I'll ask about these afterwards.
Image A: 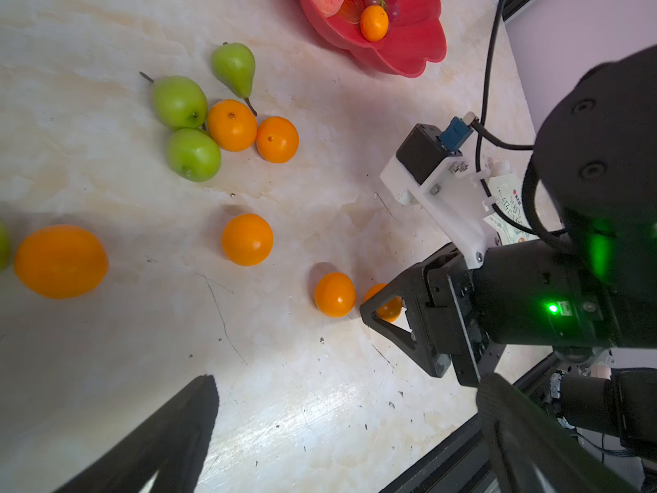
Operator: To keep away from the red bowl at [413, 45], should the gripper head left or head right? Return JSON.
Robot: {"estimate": "left"}
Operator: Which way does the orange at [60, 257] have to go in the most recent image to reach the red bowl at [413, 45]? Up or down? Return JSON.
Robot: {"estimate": "up"}
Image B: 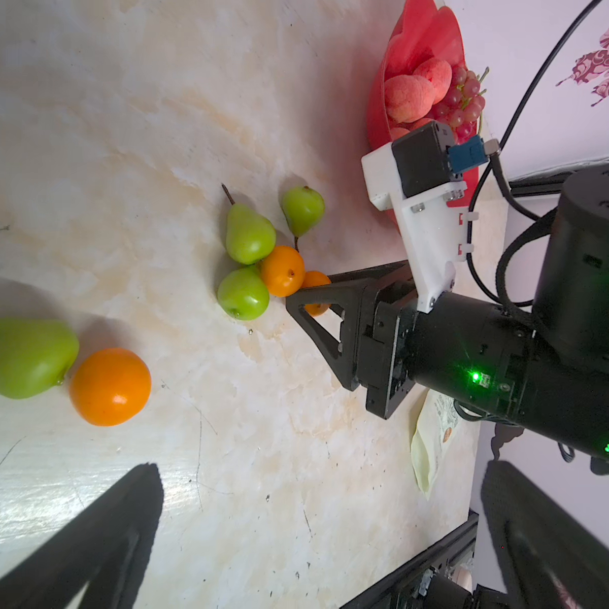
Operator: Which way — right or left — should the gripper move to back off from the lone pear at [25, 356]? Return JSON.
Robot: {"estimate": "right"}
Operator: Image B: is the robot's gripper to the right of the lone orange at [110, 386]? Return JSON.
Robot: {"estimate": true}
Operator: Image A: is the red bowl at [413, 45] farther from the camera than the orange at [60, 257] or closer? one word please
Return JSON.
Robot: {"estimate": "farther"}
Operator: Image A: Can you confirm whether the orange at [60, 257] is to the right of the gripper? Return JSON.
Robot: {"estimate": false}
